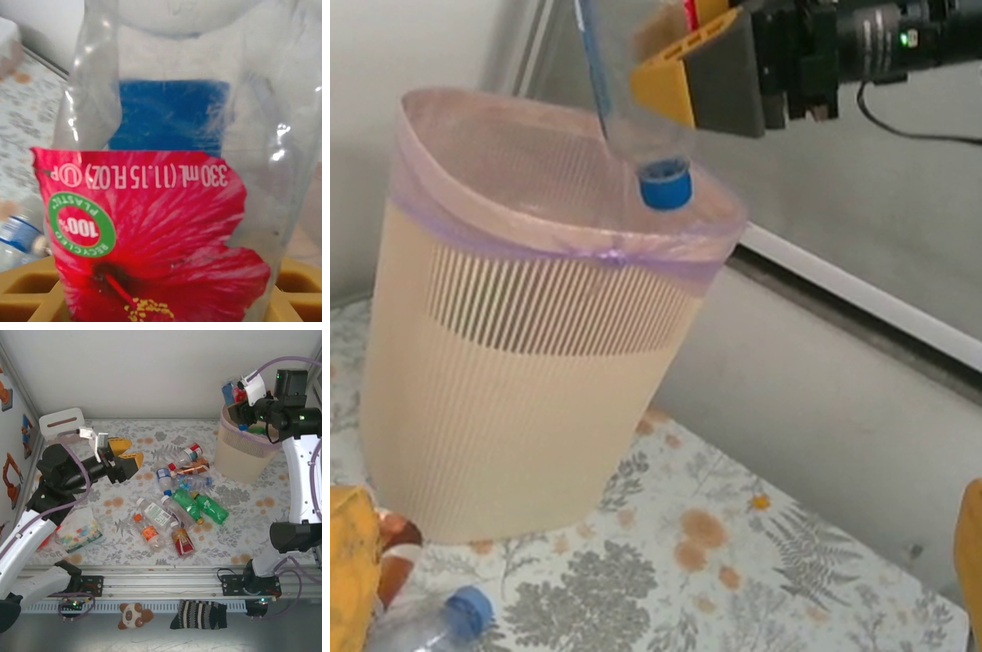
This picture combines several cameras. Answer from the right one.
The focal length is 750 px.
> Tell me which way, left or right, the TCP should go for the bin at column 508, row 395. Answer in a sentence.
Relative to the gripper, the bin at column 508, row 395 is on the left.
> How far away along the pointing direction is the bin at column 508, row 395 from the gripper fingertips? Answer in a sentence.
Projected onto the approach axis, the distance from the fingertips to the bin at column 508, row 395 comes to 35.3 centimeters.
